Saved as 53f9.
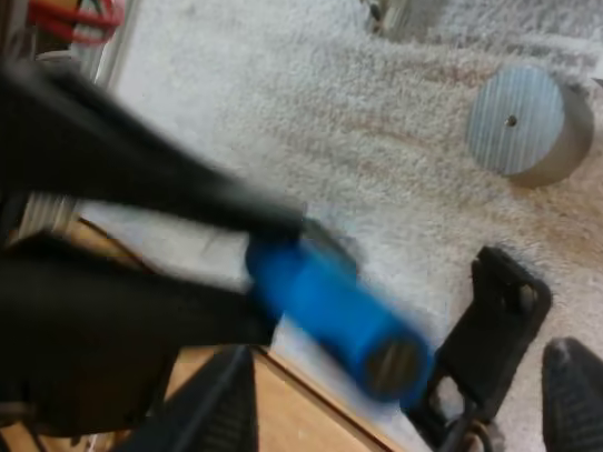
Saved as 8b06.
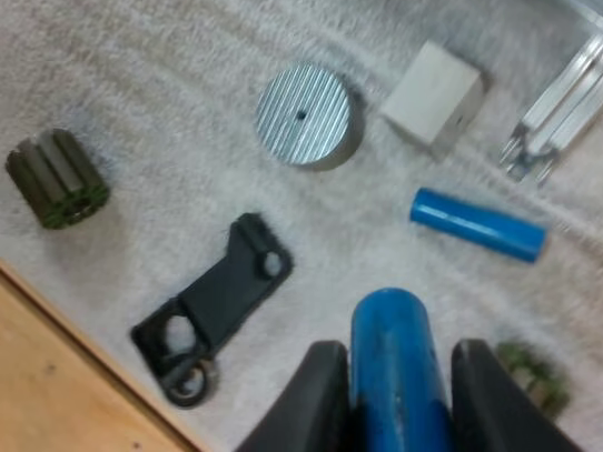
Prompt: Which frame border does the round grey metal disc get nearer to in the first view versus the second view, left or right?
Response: Right

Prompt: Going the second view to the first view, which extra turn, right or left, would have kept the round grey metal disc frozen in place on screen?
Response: Right

